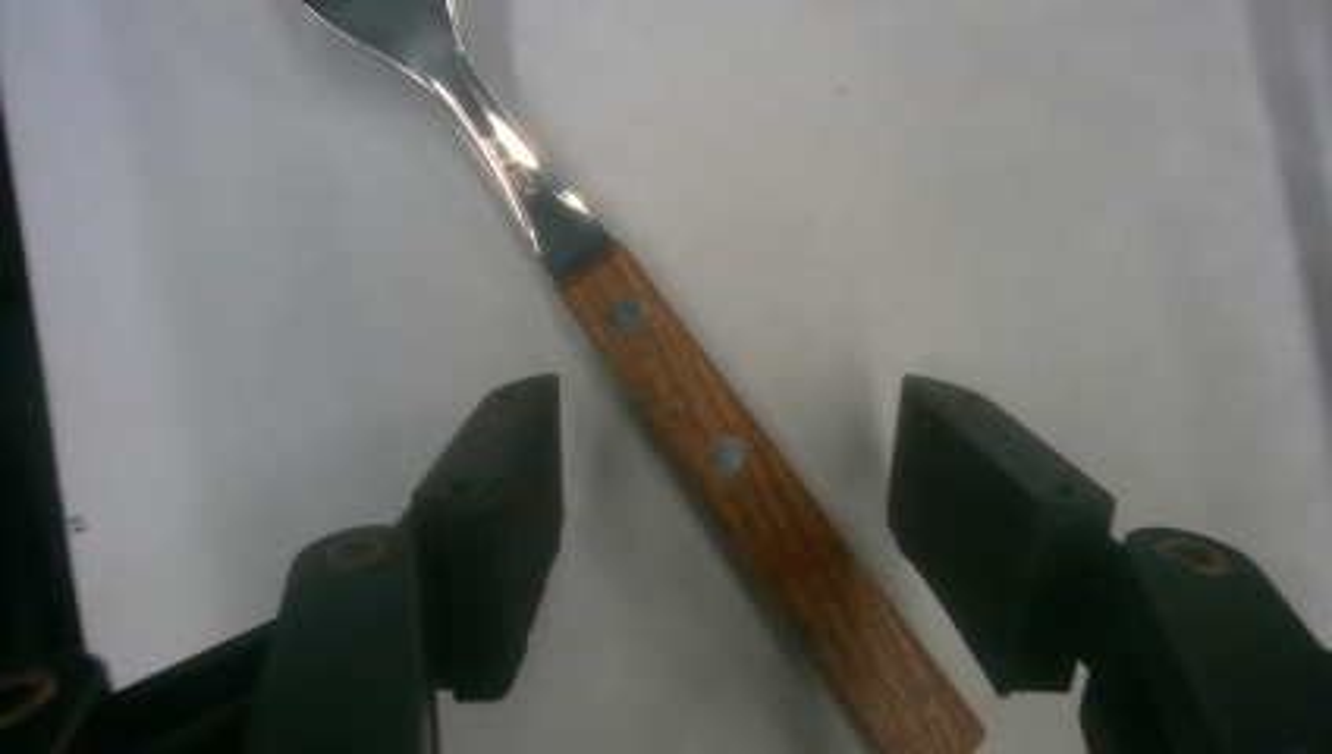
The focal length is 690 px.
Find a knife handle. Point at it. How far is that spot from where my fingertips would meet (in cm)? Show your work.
Where the fingertips would meet: pixel (719, 417), depth ≈ 11.2 cm
Knife handle: pixel (893, 689), depth ≈ 10.0 cm
Ahead = object depth - fingertip depth = 10.0 - 11.2 = -1.2 cm
Right of the fingertips ≈ 2.5 cm
Down from the fingertips ≈ 3.9 cm
Distance = √(ahead² + right² + down²) = √((-1.2)² + 2.5² + 3.9²) = 4.8 cm
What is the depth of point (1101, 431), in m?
0.116
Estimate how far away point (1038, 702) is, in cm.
11.2
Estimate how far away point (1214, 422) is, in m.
0.117
